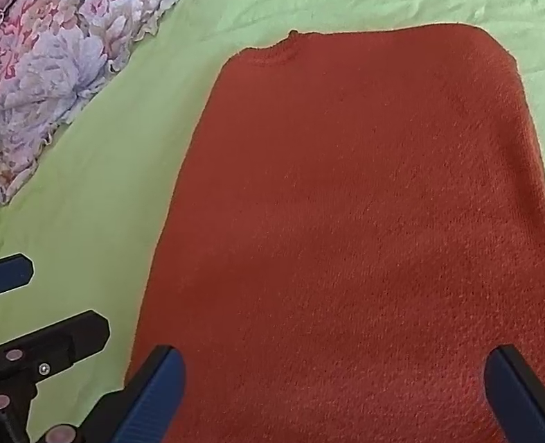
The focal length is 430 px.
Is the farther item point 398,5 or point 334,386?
point 398,5

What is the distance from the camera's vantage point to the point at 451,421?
0.458ft

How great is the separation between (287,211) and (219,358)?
0.276 feet

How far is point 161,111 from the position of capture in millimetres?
423

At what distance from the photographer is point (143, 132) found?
1.376ft

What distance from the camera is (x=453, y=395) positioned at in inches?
5.66

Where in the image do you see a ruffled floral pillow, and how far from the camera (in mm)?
[60,53], 520 mm

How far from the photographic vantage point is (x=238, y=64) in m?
0.34

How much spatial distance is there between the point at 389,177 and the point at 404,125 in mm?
36

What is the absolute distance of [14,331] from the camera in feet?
1.16

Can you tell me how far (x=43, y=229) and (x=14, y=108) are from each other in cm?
21.5

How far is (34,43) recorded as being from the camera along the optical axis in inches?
19.74

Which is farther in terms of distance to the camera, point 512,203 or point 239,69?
point 239,69

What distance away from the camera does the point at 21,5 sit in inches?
19.86

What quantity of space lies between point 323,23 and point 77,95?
1.259ft

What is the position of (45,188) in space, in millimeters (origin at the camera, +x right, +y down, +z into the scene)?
(-278, -40, 468)

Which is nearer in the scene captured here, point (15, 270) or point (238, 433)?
point (238, 433)

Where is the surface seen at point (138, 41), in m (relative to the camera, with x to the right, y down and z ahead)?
(-0.204, -0.262, 0.570)
